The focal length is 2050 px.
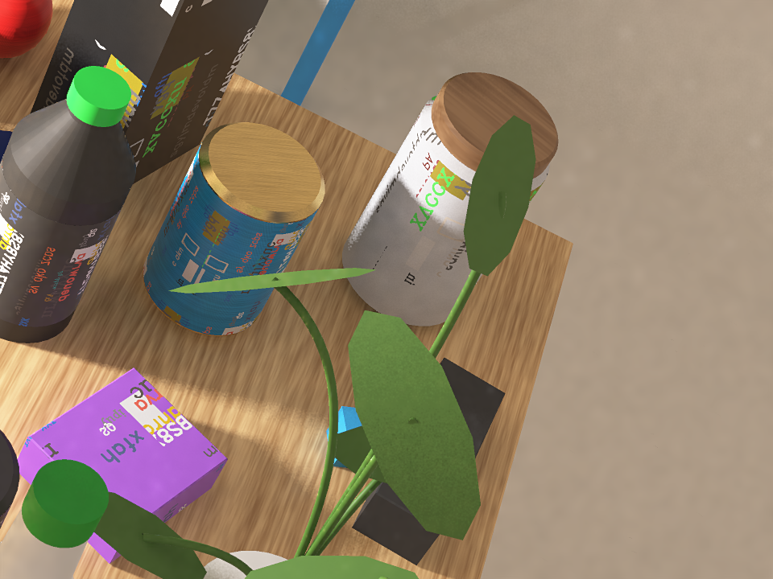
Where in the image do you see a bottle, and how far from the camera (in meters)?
(60, 203), 1.046 meters

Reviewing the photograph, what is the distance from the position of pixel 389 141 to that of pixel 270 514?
1539mm

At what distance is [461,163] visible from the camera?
3.806 ft

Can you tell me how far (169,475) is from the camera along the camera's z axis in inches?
42.17

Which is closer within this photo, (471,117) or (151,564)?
(151,564)

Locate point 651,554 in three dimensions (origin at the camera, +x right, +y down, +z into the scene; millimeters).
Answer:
(304, 304, 2344)

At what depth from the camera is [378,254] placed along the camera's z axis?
122.2 cm

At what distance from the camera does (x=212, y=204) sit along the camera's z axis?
1113 millimetres

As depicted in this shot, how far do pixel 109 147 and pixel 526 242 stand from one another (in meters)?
0.384

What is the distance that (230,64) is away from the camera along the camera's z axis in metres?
1.224

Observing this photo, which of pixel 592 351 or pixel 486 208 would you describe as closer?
pixel 486 208

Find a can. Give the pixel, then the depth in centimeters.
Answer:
[233, 225], 111.4 centimeters

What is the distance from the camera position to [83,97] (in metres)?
1.022

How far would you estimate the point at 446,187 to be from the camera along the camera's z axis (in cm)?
116.8

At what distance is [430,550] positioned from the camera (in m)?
1.147

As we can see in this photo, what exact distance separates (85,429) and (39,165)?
5.52 inches

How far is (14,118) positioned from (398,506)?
0.343 meters

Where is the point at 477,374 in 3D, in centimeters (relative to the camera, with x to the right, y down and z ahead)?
(5.5, 5.2, 125.1)

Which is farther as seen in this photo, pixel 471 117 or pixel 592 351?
pixel 592 351
